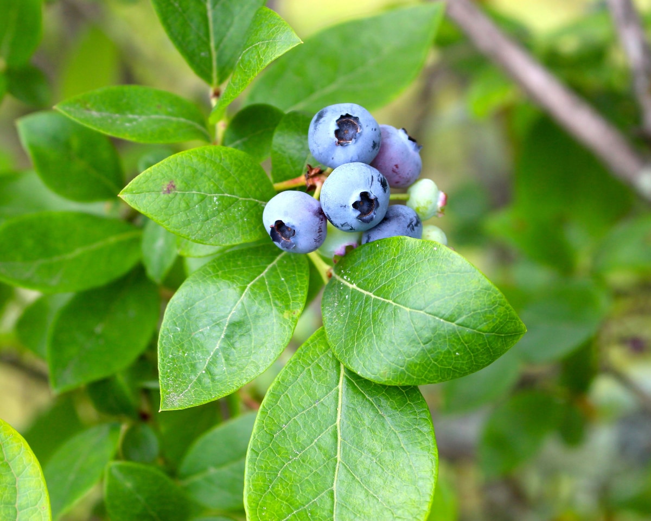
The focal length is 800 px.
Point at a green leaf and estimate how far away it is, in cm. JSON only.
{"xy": [415, 313], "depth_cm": 14.1}
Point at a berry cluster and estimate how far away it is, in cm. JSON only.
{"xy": [355, 188], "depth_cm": 14.5}
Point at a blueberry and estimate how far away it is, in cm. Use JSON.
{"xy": [344, 134], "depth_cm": 15.2}
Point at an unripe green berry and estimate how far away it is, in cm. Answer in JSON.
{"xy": [338, 241], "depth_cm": 16.4}
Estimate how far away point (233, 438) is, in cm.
18.9
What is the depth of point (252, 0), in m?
0.174
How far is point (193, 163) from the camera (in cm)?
14.6
